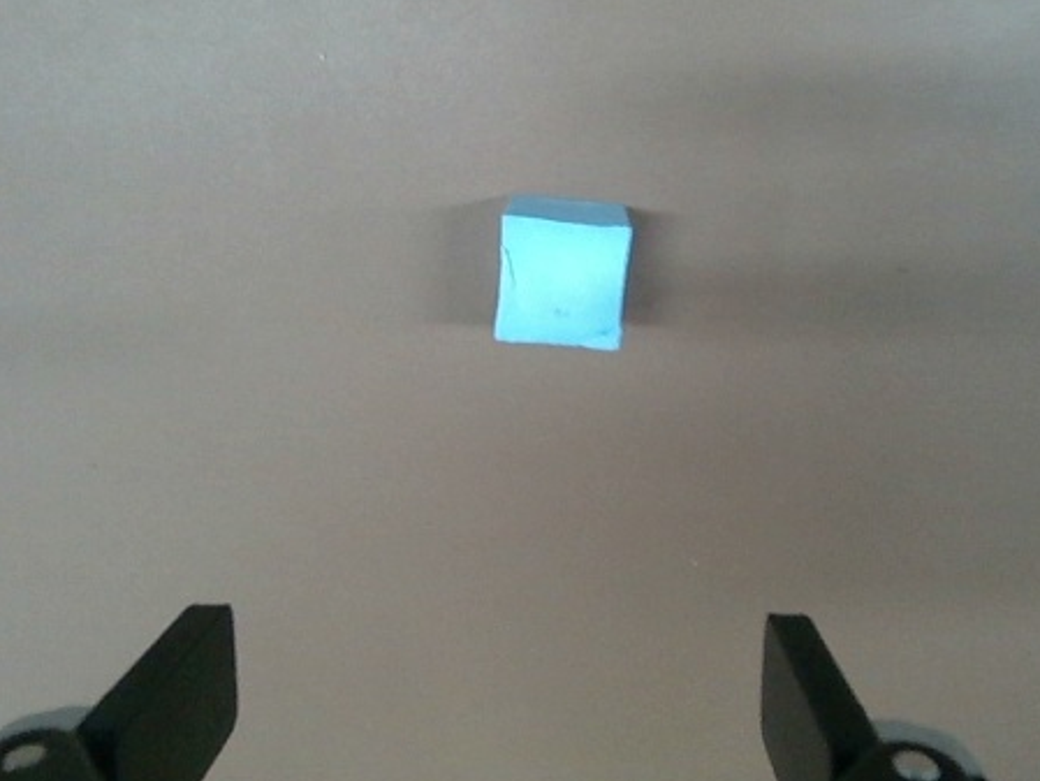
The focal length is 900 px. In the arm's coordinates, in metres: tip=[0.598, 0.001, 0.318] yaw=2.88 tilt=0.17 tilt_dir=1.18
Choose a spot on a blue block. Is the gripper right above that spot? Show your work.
Blue block: pixel (564, 274)
Spot straight below the gripper: (546, 311)
Error right in the picture ≈ 0.009 m
Error up in the picture ≈ 0.018 m
Picture right, in the arm's axes = (cos(yaw), sin(yaw)) = (cos(2.88), sin(2.88)) = (-0.966, 0.259)
Picture up, in the arm's axes = (-sin(yaw), cos(yaw)) = (-0.259, -0.966)
Move = error right × picture right + error up × picture up = 0.009 × (-0.966, 0.259) + 0.018 × (-0.259, -0.966) = (-0.013, -0.015) m
Target = tip + move = (0.598, 0.001) + (-0.013, -0.015) = (0.585, -0.014) m
Length of the move = √((-0.013)² + (-0.015)²) = 0.01985 m
Lined up (within 0.02 m)? 0.01985 < 0.02, so yes
